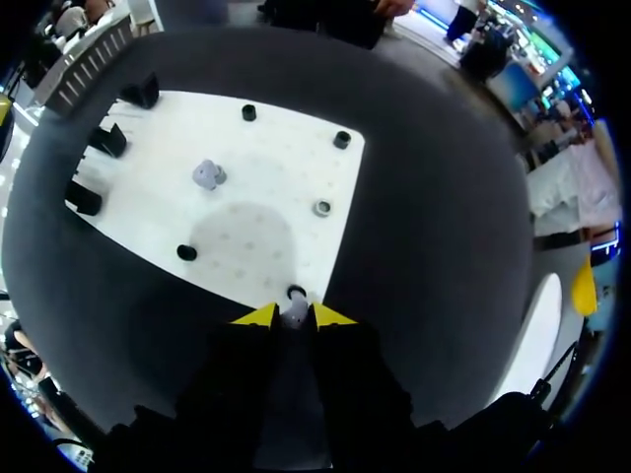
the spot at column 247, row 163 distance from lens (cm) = 14.7
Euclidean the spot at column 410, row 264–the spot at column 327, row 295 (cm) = 7.3
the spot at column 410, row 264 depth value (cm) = 15.3
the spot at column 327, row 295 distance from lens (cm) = 14.3
